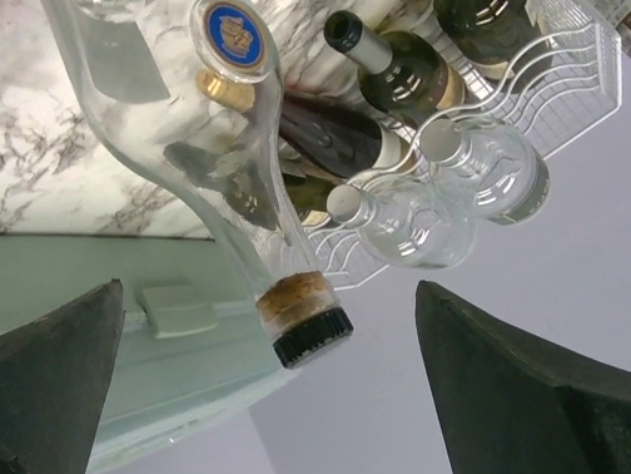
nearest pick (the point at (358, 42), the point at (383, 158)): point at (358, 42)
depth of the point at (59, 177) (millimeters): 415
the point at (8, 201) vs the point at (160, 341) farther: point at (160, 341)
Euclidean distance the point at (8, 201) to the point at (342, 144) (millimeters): 310
